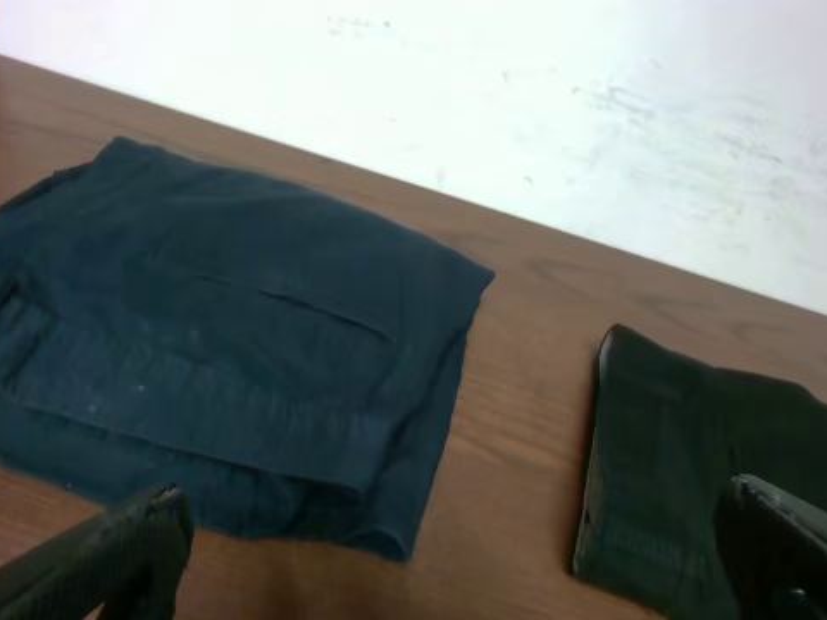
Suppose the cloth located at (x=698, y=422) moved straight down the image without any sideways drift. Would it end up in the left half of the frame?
No.

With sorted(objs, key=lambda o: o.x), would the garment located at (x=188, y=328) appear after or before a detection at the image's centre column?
Before.

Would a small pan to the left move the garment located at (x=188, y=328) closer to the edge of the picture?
No.

